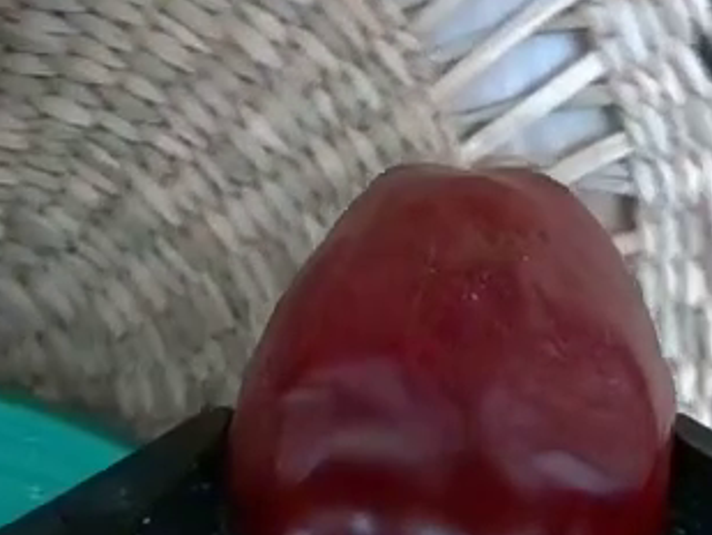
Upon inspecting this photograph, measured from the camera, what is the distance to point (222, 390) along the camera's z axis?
6.72 inches

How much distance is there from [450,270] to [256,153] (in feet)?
0.26

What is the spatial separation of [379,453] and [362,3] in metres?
0.10

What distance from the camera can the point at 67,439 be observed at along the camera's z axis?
134 millimetres

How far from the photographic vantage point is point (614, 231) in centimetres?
16.2

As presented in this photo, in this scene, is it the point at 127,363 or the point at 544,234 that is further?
the point at 127,363

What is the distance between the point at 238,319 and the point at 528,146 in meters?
0.07

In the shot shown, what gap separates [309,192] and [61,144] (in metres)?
0.05

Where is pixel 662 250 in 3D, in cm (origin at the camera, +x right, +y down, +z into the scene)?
(6.7, -0.4, 16.1)

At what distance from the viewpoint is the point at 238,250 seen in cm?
16.3

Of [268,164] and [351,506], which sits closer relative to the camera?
[351,506]

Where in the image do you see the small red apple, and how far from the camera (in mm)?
[450,416], 84 mm

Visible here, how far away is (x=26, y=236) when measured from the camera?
16.2 cm

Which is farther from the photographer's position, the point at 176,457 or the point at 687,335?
the point at 687,335

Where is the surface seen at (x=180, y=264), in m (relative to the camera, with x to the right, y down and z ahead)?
(-0.038, -0.001, 0.164)

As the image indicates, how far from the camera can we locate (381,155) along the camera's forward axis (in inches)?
6.23

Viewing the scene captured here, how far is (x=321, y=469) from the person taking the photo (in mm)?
83

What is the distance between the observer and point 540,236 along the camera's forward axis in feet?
0.31
